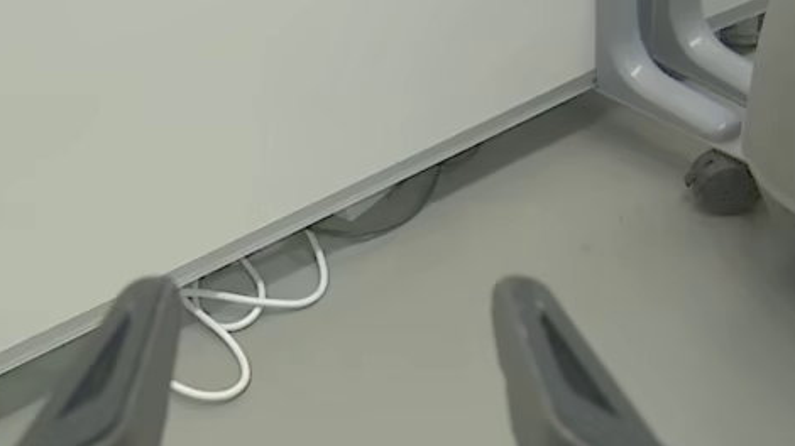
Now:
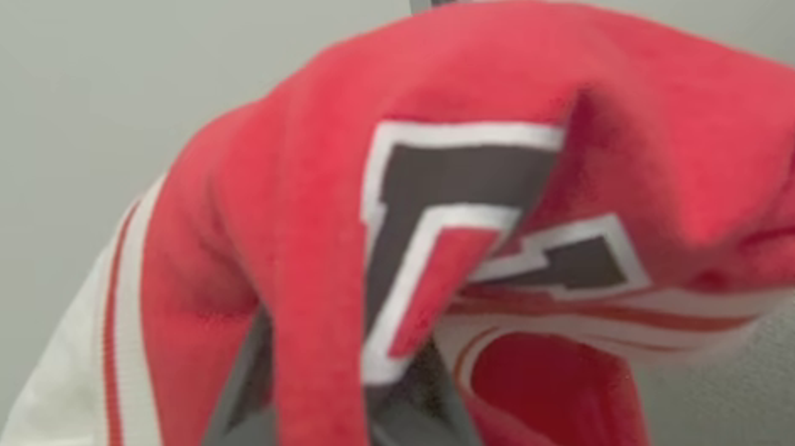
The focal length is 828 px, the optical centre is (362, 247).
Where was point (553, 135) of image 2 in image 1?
moved
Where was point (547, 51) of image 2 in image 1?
moved
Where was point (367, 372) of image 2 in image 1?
moved
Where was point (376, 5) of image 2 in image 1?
out of view
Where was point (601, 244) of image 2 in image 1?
moved
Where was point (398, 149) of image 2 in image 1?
moved
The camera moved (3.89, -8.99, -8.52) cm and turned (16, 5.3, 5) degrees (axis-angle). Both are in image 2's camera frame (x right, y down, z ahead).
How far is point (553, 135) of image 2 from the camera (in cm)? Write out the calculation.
Same point in image 1: it moved, so can't triangulate
Estimated depth: about 7.8 cm
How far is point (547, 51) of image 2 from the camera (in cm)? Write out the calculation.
Same point in image 1: it moved, so can't triangulate
Estimated depth: about 8.2 cm
